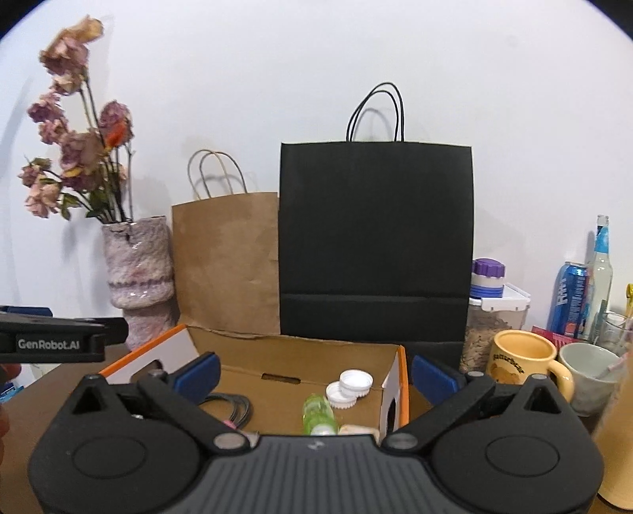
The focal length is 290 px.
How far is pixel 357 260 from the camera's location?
373mm

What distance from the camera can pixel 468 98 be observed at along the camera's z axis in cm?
38.6

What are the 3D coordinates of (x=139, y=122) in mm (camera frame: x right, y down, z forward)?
(-382, -349, 474)

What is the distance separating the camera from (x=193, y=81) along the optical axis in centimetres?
44.0

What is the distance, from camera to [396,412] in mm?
259

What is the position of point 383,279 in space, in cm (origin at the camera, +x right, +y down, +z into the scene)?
(8.5, -0.8, 37.2)

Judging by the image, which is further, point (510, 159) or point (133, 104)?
point (133, 104)

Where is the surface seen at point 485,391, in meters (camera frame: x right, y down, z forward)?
(0.050, 0.032, 0.074)

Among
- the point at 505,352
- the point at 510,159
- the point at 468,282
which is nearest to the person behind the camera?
the point at 505,352

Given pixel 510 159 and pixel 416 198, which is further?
pixel 510 159

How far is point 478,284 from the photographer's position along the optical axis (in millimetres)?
367

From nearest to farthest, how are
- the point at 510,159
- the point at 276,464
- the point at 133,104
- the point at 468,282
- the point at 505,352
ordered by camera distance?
the point at 276,464
the point at 505,352
the point at 468,282
the point at 510,159
the point at 133,104

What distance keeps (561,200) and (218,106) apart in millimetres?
675

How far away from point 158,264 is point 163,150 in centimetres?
23.7

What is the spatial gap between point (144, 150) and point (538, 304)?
0.857 m

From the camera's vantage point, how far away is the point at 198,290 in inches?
18.52

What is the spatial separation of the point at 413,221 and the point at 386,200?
1.68 inches

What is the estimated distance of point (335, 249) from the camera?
1.228 feet

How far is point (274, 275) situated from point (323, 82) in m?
0.341

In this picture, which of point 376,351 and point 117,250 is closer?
point 376,351

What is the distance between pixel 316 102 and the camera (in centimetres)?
42.8

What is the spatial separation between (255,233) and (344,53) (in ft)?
1.179

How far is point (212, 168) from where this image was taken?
1.578 ft
